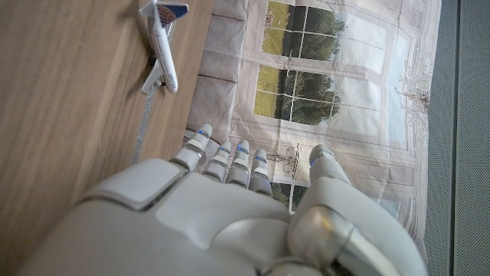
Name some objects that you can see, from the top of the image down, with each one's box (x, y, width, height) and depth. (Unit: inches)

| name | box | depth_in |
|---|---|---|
| toy airplane | [139, 0, 49, 94] | 6.5 |
| printed fabric backdrop | [188, 0, 252, 258] | 21.7 |

